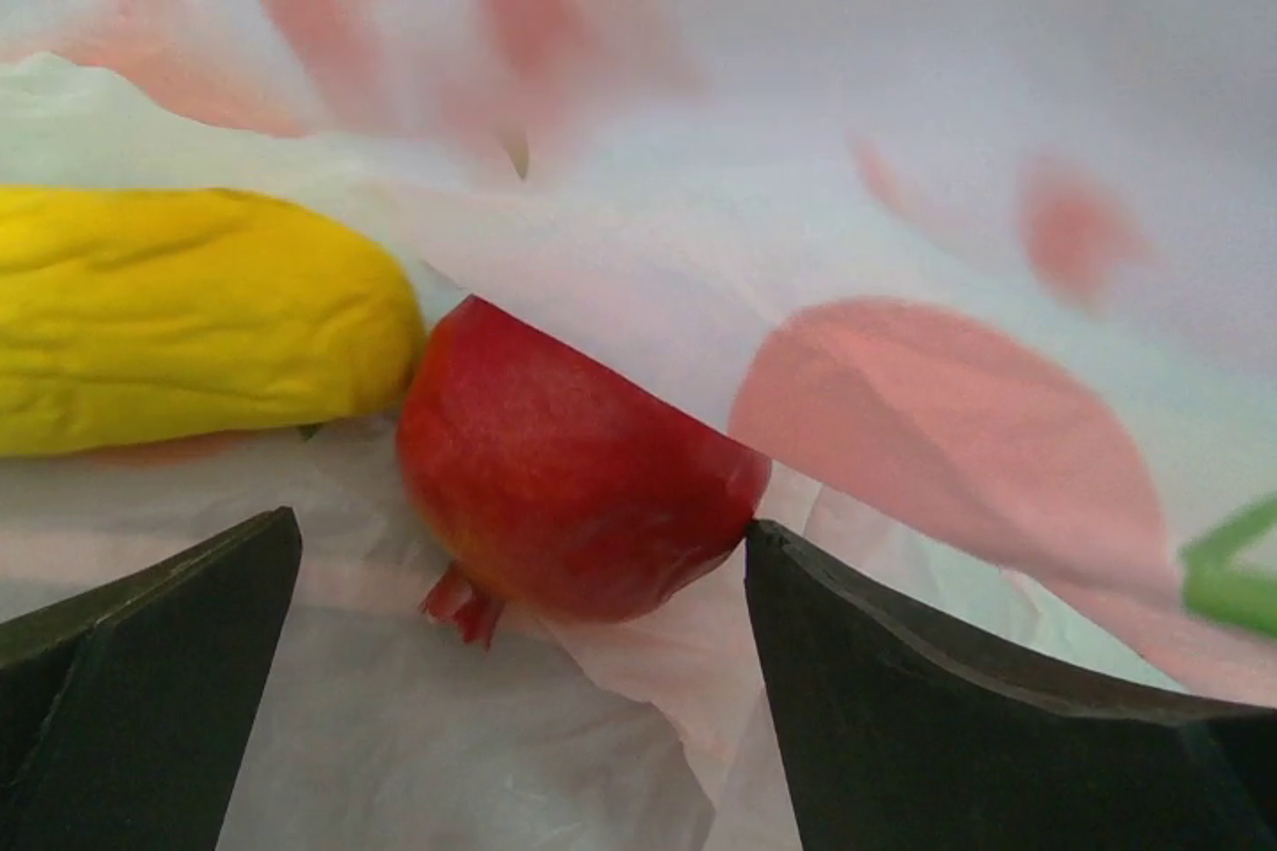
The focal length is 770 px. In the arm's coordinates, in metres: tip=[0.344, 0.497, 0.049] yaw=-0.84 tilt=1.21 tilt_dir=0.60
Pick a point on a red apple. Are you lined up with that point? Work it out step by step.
Red apple: pixel (561, 468)
Where the gripper would land if lowered vertically: (514, 518)
Offset right in the image ≈ 0.002 m
Offset up in the image ≈ 0.005 m
Image right, in the arm's axes = (cos(yaw), sin(yaw)) = (cos(-0.84), sin(-0.84)) = (0.667, -0.745)
Image up, in the arm's axes = (-sin(yaw), cos(yaw)) = (0.745, 0.667)
Move = offset right · image right + offset up · image up = 0.002 · (0.667, -0.745) + 0.005 · (0.745, 0.667) = (0.005, 0.002) m
Target = tip + move = (0.344, 0.497) + (0.005, 0.002) = (0.349, 0.499) m
Length of the move = √(0.005² + 0.002²) = 0.005 m
Lined up (within 0.02 m)? 0.005 < 0.02, so yes
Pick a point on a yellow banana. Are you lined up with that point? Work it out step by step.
Yellow banana: pixel (82, 321)
Where the gripper would land if lowered vertically: (514, 518)
Offset right in the image ≈ -0.080 m
Offset up in the image ≈ 0.030 m
Image right, in the arm's axes = (cos(yaw), sin(yaw)) = (cos(-0.84), sin(-0.84)) = (0.667, -0.745)
Image up, in the arm's axes = (-sin(yaw), cos(yaw)) = (0.745, 0.667)
Move = offset right · image right + offset up · image up = -0.080 · (0.667, -0.745) + 0.030 · (0.745, 0.667) = (-0.031, 0.080) m
Target = tip + move = (0.344, 0.497) + (-0.031, 0.080) = (0.313, 0.577) m
Length of the move = √((-0.031)² + 0.080²) = 0.086 m
Lined up (within 0.02 m)? 0.086 ≥ 0.02, so no
